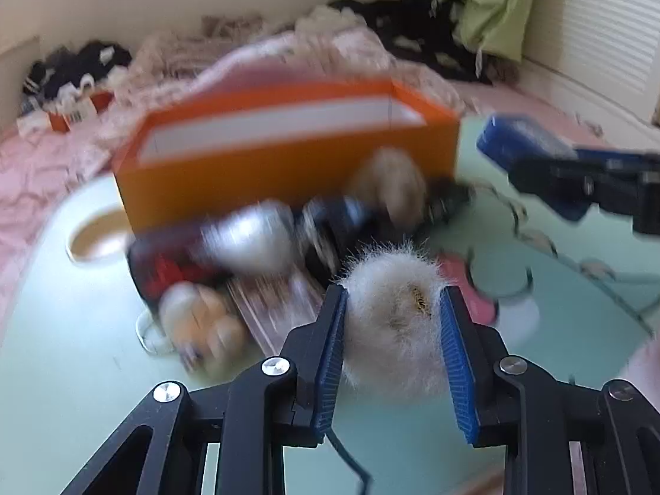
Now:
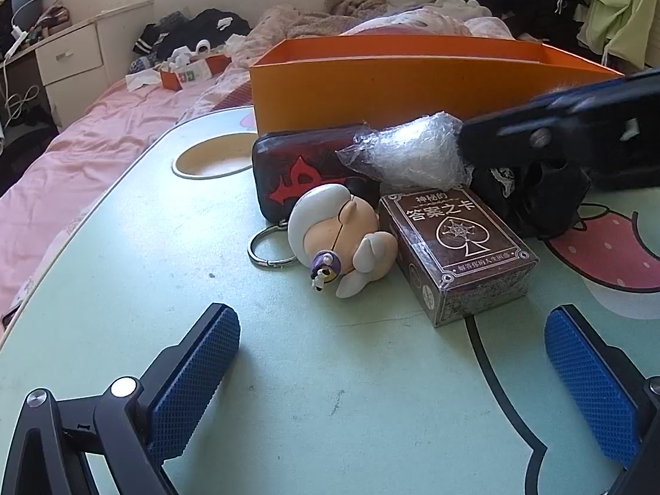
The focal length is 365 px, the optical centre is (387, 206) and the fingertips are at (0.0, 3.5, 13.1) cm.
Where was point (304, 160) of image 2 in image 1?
[167, 259]
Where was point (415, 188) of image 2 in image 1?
[256, 274]
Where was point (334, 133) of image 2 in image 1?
[188, 231]
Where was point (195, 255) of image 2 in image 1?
[100, 344]
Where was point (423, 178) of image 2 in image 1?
[258, 266]
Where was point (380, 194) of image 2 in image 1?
[230, 280]
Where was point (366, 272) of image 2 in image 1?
[222, 359]
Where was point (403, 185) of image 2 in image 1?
[245, 272]
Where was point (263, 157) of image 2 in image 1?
[135, 262]
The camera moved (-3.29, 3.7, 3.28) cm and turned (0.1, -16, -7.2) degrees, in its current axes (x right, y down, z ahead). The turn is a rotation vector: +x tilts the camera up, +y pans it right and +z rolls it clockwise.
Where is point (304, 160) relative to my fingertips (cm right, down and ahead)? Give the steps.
Match in image 1: (167, 259)
Lens distortion: noticeable, but triangulation still works here
Without the rotation = (167, 259) rotated by (-0.1, 16, 7.2) degrees = (284, 235)
Disparity in y = 235 - 160 = 75 px
Pixels from centre = 235 - 206 = 29 px
Depth = (focal length * move down - pixels from centre * move ahead) / disparity = (365 * 3.7 - 29 * 3.28) / 75 = (1350.5 - 95.12) / 75 = 1255.38 / 75 = 16.7 cm
Right of the camera = (x - centre x) * depth / focal length = (304 - 387) * 16.7 / 365 = -3.8 cm
Down from the camera = (y - centre y) * depth / focal length = (160 - 206) * 16.7 / 365 = -2.1 cm
Offset = (right, down, depth) - fingertips = (-3.8, -2.1, 16.7) - (0.0, 3.5, 13.1) = (-3.8, -5.6, 3.6) cm
Between the fingers? no
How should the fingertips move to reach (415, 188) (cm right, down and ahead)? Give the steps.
Match in image 1: (256, 274)
Lens distortion: small
Without the rotation = (256, 274) rotated by (-0.1, 16, 7.2) degrees = (356, 261)
Disparity in y = 261 - 188 = 73 px
Pixels from centre = 261 - 206 = 55 px
Depth = (focal length * move down - pixels from centre * move ahead) / disparity = (365 * 3.7 - 55 * 3.28) / 73 = (1350.5 - 180.4) / 73 = 1170.1 / 73 = 16.0 cm
Right of the camera = (x - centre x) * depth / focal length = (415 - 387) * 16.0 / 365 = 1.2 cm
Down from the camera = (y - centre y) * depth / focal length = (188 - 206) * 16.0 / 365 = -0.8 cm
Offset = (right, down, depth) - fingertips = (1.2, -0.8, 16.0) - (0.0, 3.5, 13.1) = (1.2, -4.3, 2.9) cm
Between the fingers? no
